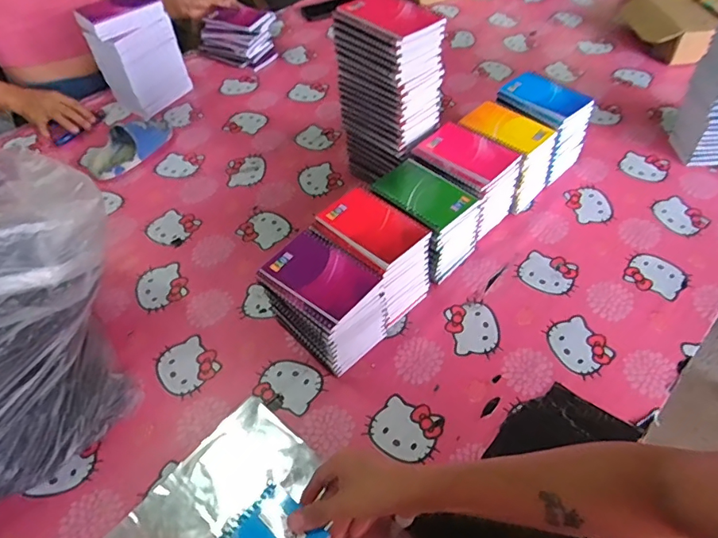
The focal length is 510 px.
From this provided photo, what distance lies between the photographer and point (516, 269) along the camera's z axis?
765 mm

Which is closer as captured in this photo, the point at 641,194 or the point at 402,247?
the point at 402,247

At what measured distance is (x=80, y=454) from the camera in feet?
2.07

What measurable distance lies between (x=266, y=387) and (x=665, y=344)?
539mm

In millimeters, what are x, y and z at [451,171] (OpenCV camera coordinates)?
(136, -142, 732)

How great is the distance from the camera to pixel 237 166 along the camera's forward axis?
97.6cm

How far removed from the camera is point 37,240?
0.58 metres

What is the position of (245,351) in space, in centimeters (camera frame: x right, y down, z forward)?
(-15.5, 11.3, 70.6)

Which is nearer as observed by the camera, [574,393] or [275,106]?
[574,393]

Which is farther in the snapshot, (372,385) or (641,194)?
(641,194)

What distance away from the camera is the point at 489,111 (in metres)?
0.83

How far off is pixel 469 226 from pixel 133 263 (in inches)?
21.05

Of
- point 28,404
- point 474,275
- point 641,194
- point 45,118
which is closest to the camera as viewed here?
point 28,404

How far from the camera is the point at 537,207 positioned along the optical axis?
0.85 meters

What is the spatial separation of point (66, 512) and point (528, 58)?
1.23 meters

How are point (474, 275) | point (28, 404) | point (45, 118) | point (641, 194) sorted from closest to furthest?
point (28, 404) → point (474, 275) → point (641, 194) → point (45, 118)

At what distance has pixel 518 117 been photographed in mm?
805

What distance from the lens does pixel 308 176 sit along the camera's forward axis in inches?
36.60

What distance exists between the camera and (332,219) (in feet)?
2.23

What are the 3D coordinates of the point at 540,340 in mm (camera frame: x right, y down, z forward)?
(248, 97, 675)

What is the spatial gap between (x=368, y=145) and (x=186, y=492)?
22.24 inches

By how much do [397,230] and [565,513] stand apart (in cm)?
37.2

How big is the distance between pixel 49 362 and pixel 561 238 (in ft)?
2.38
